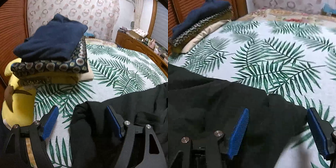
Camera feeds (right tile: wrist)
Depth-wise, which is further back, pixel 267,157 or pixel 260,7? Tell me briefly.
Answer: Pixel 260,7 is the farther one.
Depth-wise, which is further back, pixel 294,131 or pixel 243,1? Tell me briefly.
Answer: Pixel 243,1 is the farther one.
Depth-wise, which is further back, pixel 235,14 or pixel 317,79? Tell me briefly.
Answer: Pixel 235,14 is the farther one.
Please verify whether the lens is less than 3.3 inches from pixel 304,123. (yes/no)
Answer: No.
How far do you reckon pixel 260,7 is from pixel 294,131? Tell me briefly.
Answer: 97.0 inches
